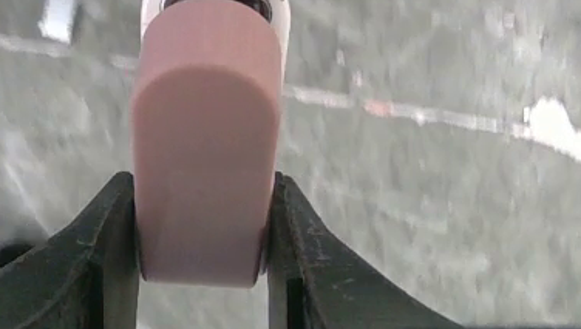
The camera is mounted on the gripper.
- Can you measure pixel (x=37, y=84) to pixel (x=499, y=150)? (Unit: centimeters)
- 15.9 cm
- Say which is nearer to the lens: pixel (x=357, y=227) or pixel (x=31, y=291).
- pixel (x=31, y=291)
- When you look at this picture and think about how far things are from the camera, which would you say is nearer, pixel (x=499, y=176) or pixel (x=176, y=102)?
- pixel (x=176, y=102)
